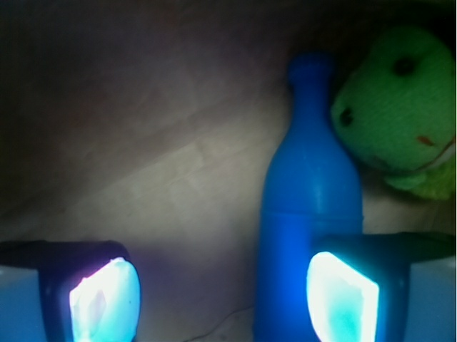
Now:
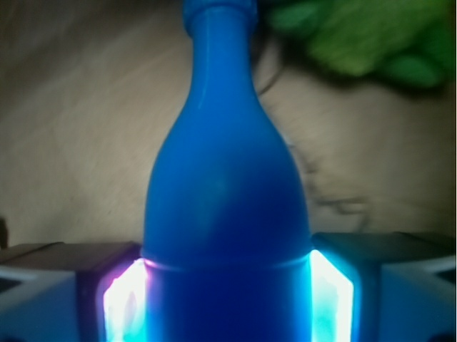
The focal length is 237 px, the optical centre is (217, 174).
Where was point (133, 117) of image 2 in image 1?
[223, 186]
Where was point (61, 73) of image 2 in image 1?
[168, 143]
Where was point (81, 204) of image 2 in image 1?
[178, 250]
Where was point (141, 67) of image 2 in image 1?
[233, 145]
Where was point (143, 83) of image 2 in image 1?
[233, 158]
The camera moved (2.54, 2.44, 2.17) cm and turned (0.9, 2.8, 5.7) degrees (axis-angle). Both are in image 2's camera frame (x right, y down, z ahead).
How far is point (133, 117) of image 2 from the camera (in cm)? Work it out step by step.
Match in image 1: (223, 186)
Lens distortion: small
Without the rotation = (223, 186) rotated by (-0.9, -2.8, -5.7) degrees = (213, 190)
Disparity in x = 213 - 133 = 80 px
Pixels from centre = 213 - 217 = -4 px
Depth = (focal length × move right - pixels from centre × move ahead) / disparity = (237 × 2.54 - (-4) × 2.17) / 80 = (601.98 - (-8.68)) / 80 = 610.66 / 80 = 7.6 cm
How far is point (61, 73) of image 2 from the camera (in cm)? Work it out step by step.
Match in image 1: (168, 143)
Lens distortion: too large to triangulate
Depth ≈ 7.2 cm
